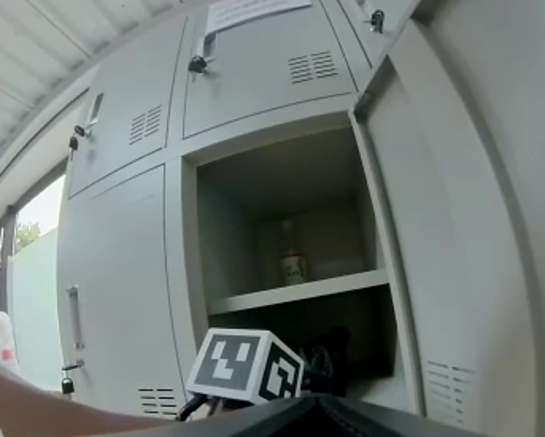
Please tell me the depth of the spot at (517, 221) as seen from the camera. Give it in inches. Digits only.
4
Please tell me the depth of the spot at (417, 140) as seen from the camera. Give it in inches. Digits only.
8
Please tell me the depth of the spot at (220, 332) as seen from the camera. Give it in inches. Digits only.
9
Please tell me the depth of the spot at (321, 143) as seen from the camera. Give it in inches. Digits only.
15
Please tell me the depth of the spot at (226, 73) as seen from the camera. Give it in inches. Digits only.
15
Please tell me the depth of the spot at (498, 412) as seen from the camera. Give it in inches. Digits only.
3
